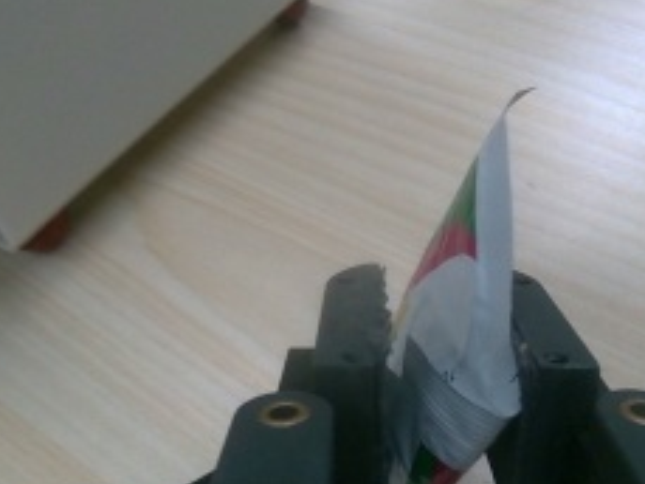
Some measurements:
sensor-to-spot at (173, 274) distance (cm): 16.9
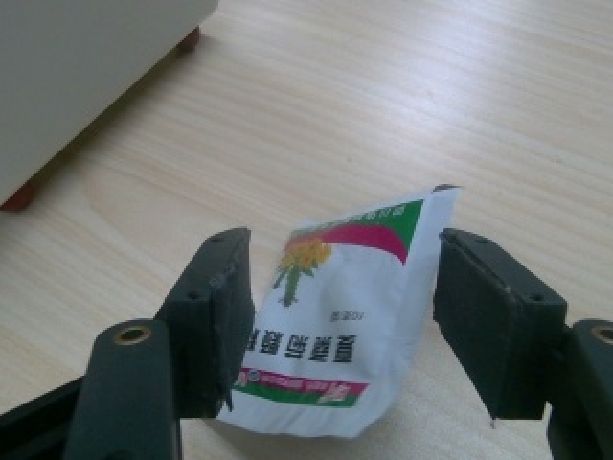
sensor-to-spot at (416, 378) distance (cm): 13.7
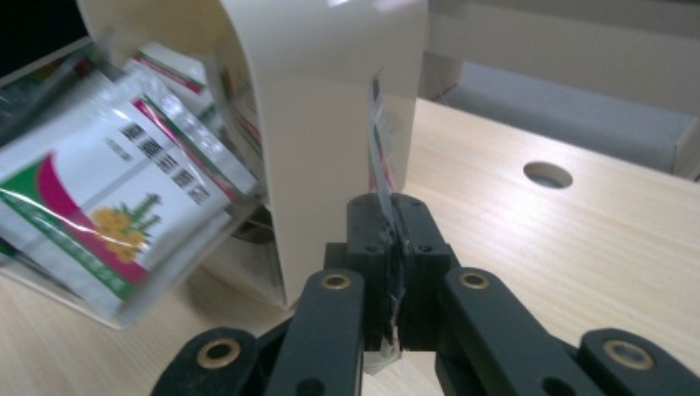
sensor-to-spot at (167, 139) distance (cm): 15.0
